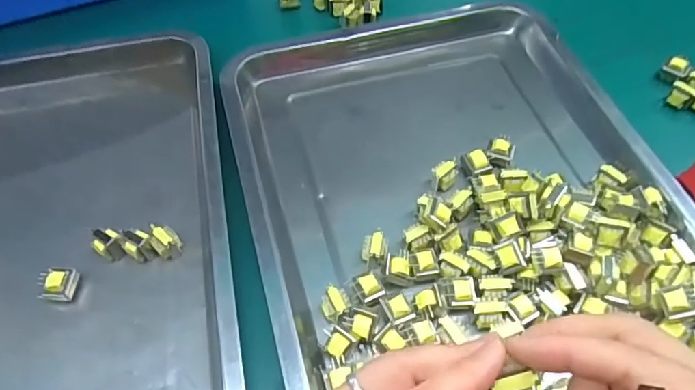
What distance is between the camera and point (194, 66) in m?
0.428

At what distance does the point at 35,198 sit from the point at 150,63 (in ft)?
0.481

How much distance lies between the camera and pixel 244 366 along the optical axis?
0.284 meters

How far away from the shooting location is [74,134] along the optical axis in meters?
0.415

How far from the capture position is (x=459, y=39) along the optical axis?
0.465m

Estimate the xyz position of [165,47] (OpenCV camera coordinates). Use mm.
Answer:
(-156, -126, 436)

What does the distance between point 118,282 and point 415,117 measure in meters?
0.257

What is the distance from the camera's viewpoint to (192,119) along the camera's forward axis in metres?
0.411

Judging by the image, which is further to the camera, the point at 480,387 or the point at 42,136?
the point at 42,136

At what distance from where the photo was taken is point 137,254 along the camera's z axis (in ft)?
1.094

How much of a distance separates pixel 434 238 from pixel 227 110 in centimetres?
18.9

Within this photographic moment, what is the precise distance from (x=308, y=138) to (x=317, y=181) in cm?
4.1

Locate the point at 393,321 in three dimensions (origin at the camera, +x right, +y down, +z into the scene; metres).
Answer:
(0.028, 0.077, 0.303)

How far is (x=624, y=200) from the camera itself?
1.097ft

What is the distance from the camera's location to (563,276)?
0.316 meters

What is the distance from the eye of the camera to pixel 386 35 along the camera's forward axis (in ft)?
1.503

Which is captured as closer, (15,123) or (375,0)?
(15,123)

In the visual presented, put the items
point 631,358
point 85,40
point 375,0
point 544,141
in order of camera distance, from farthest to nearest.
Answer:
point 85,40
point 375,0
point 544,141
point 631,358

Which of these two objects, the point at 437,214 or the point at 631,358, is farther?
the point at 437,214

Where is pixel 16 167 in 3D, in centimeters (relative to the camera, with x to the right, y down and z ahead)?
(-26.2, -2.1, 39.7)

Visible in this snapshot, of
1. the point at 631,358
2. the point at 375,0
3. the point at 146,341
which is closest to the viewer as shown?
the point at 631,358

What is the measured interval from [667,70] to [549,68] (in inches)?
3.85

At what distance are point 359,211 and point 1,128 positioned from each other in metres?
0.302
